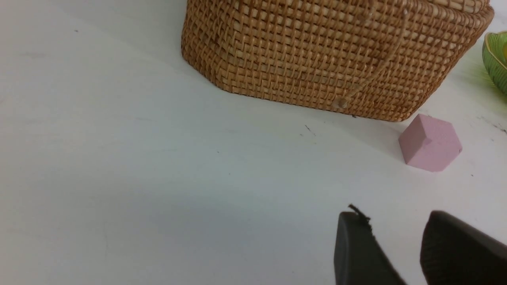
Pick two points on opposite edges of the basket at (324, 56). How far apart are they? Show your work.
Real size ~ 24.6 cm
Edge pixels: (185, 60), (457, 60)
Size in pixels = 457 - 185 = 272 px
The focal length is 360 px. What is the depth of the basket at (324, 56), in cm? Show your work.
Distance from the camera = focal length * real size / size in pixels = 360 * 24.6 / 272 = 32.6 cm
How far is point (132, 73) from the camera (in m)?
0.306
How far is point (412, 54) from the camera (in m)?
0.309
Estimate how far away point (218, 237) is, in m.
0.222
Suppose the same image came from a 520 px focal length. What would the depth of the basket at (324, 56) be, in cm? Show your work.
Distance from the camera = focal length * real size / size in pixels = 520 * 24.6 / 272 = 47.0 cm
